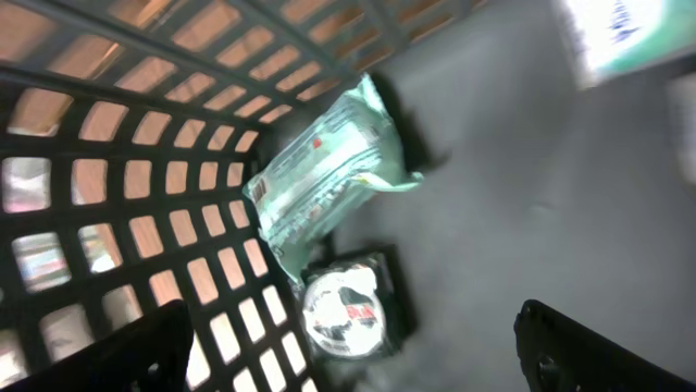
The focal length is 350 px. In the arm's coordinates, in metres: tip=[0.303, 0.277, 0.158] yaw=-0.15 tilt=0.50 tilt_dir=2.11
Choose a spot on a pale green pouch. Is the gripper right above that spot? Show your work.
Pale green pouch: at (327, 175)
Going straight down, the gripper lands at: (420, 232)
Error right in the image: about -0.047 m
Error up in the image: about 0.036 m
Image right, in the arm's axes = (cos(yaw), sin(yaw)) = (cos(-0.15), sin(-0.15)) = (0.989, -0.149)
Image up, in the arm's axes = (-sin(yaw), cos(yaw)) = (0.149, 0.989)
Move = error right * image right + error up * image up = -0.047 * (0.989, -0.149) + 0.036 * (0.149, 0.989) = (-0.041, 0.043) m
Target = tip + move = (0.303, 0.277) + (-0.041, 0.043) = (0.262, 0.320) m
Distance to move = sqrt((-0.041)^2 + 0.043^2) = 0.059 m
Lined up (within 0.02 m)? 0.059 >= 0.02, so no
